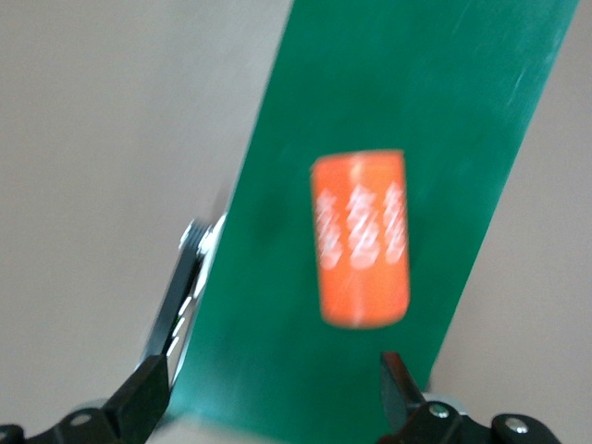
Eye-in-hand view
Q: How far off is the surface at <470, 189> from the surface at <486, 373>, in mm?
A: 177mm
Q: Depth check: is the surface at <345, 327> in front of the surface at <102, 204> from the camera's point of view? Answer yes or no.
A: yes
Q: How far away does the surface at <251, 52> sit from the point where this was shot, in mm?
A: 268mm
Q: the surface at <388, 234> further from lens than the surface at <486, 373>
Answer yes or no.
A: no
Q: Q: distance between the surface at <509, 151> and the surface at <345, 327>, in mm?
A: 138mm
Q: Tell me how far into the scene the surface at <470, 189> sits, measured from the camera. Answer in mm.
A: 203mm
